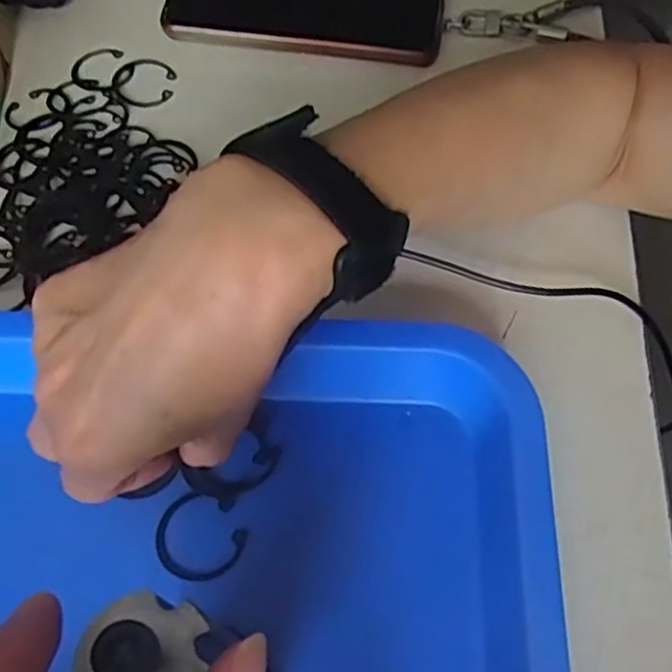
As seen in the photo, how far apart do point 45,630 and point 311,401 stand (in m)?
0.190

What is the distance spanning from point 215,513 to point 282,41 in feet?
0.901

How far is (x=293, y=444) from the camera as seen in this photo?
31.5 centimetres

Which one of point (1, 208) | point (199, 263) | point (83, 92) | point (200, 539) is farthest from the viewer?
point (83, 92)

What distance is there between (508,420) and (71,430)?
0.535ft

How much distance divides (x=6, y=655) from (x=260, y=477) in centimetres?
18.1

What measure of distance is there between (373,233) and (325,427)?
11.5 cm

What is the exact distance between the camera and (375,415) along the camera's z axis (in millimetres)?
320

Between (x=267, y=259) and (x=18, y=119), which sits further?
(x=18, y=119)

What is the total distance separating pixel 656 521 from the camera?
0.973ft

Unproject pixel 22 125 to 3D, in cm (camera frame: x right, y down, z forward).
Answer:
(-17.2, -11.5, 40.5)

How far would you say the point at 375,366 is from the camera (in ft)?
1.017

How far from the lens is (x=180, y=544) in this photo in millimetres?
293

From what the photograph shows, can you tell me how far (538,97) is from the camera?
0.288 meters

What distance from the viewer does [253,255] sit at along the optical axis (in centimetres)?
21.3

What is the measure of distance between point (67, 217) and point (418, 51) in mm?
216

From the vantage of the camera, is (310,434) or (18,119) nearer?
(310,434)

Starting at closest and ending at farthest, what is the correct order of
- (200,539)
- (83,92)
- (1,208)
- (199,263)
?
(199,263) → (200,539) → (1,208) → (83,92)

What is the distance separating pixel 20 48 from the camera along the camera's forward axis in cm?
43.6

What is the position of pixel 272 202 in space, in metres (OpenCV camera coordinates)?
(-0.019, -0.040, 0.218)

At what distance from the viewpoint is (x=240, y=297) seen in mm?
214

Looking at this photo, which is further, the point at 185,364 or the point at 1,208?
the point at 1,208

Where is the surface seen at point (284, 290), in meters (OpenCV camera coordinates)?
(-0.015, -0.014, 0.218)
